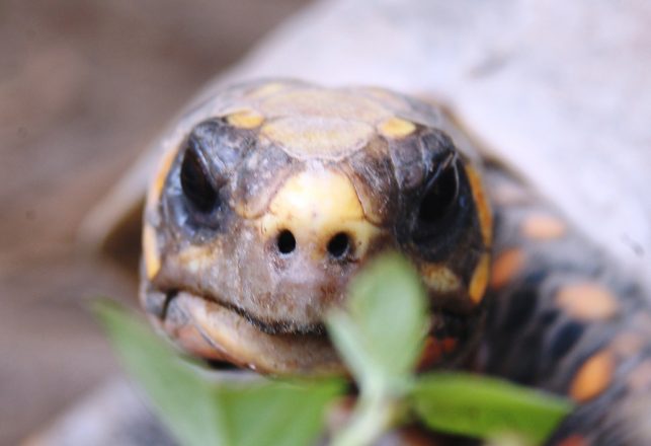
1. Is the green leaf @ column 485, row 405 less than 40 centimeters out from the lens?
yep
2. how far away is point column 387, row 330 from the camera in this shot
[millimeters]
163
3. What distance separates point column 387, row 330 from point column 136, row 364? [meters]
0.03
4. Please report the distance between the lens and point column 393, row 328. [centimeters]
16
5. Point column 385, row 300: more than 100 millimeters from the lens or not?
yep
